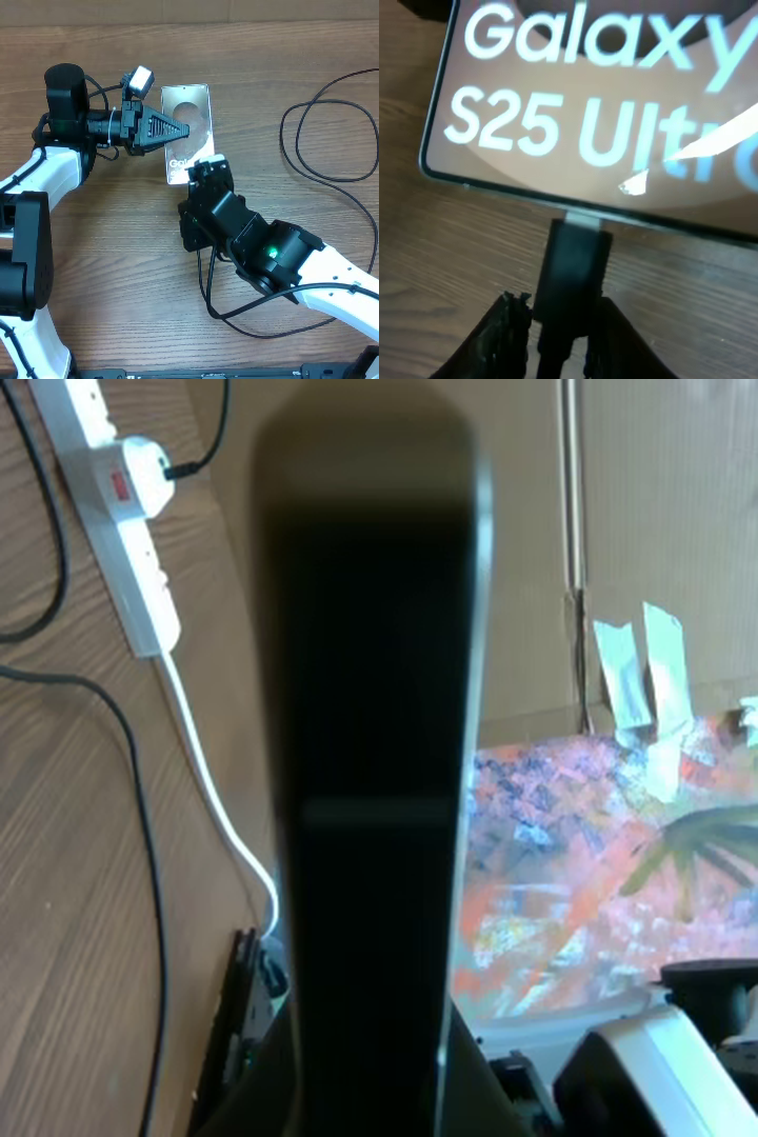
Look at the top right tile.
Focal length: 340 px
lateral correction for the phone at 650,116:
right 1.5 centimeters
